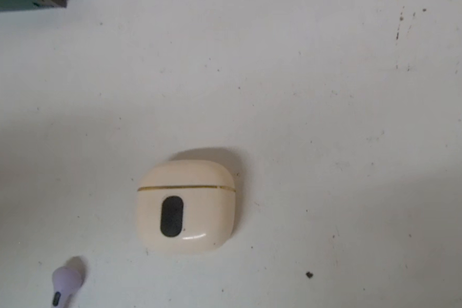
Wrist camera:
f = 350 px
1. Which side should I shove the lilac earbud at (68, 280) from, left or right, so it slides out of the frame across the more distant side edge?
left
2. To group a napkin with the lilac earbud at (68, 280), which side of the photo, left or right, should it be placed on?
left
